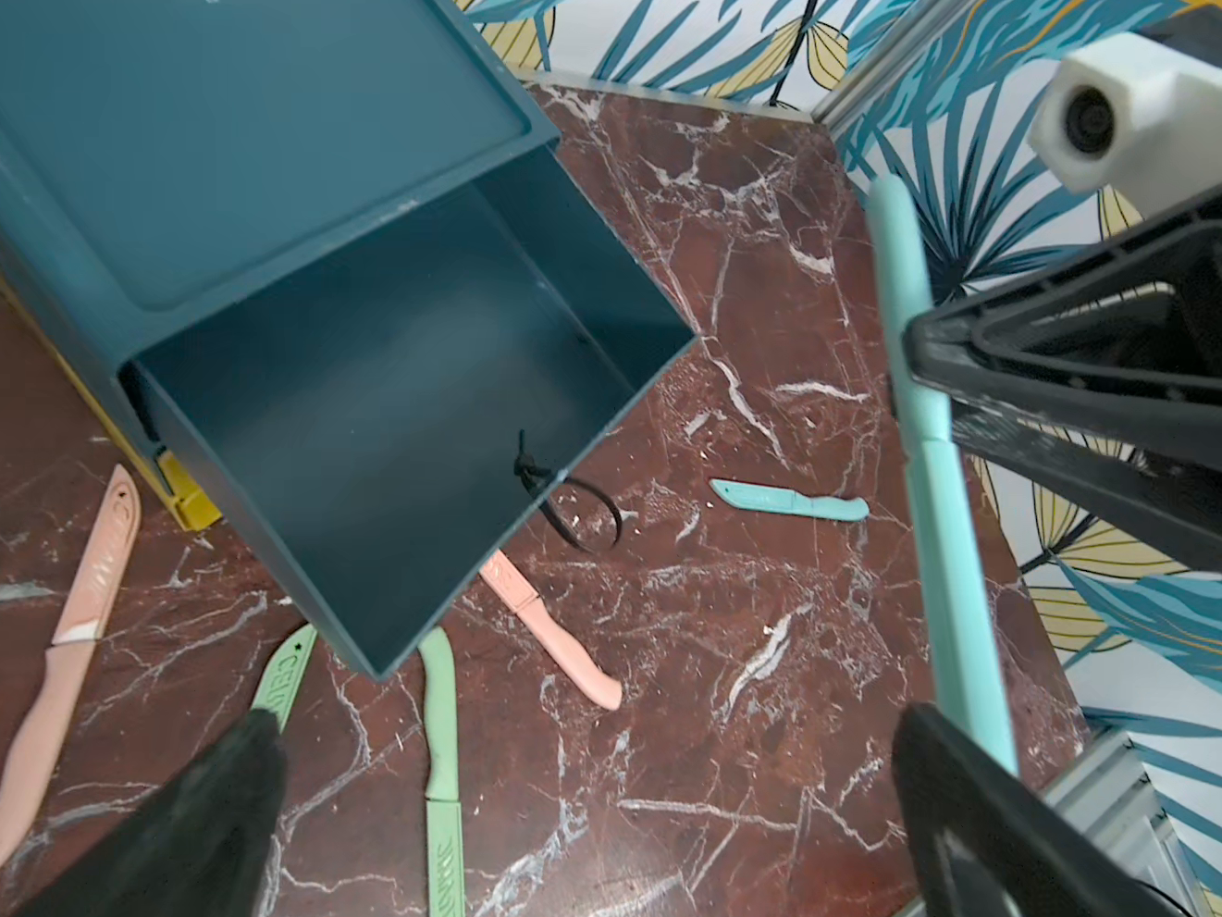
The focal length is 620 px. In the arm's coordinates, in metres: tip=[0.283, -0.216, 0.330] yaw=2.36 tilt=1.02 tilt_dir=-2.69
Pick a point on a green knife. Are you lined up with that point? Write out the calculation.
Green knife: pixel (442, 849)
Going straight down, the gripper lands at: (322, 717)
Error right in the picture ≈ 0.073 m
Error up in the picture ≈ -0.062 m
Picture right, in the arm's axes = (cos(yaw), sin(yaw)) = (cos(2.36), sin(2.36)) = (-0.710, 0.704)
Picture up, in the arm's axes = (-sin(yaw), cos(yaw)) = (-0.704, -0.710)
Move = error right · picture right + error up · picture up = 0.073 · (-0.710, 0.704) + (-0.062) · (-0.704, -0.710) = (-0.008, 0.095) m
Target = tip + move = (0.283, -0.216) + (-0.008, 0.095) = (0.275, -0.121) m
Length of the move = √((-0.008)² + 0.095²) = 0.095 m
Lined up (within 0.02 m)? 0.095 ≥ 0.02, so no
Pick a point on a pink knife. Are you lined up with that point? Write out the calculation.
Pink knife: pixel (42, 734)
Going straight down, the gripper lands at: (322, 717)
Error right in the picture ≈ -0.123 m
Error up in the picture ≈ -0.005 m
Picture right, in the arm's axes = (cos(yaw), sin(yaw)) = (cos(2.36), sin(2.36)) = (-0.710, 0.704)
Picture up, in the arm's axes = (-sin(yaw), cos(yaw)) = (-0.704, -0.710)
Move = error right · picture right + error up · picture up = -0.123 · (-0.710, 0.704) + (-0.005) · (-0.704, -0.710) = (0.091, -0.083) m
Target = tip + move = (0.283, -0.216) + (0.091, -0.083) = (0.374, -0.299) m
Length of the move = √(0.091² + (-0.083)²) = 0.123 m
Lined up (within 0.02 m)? 0.123 ≥ 0.02, so no
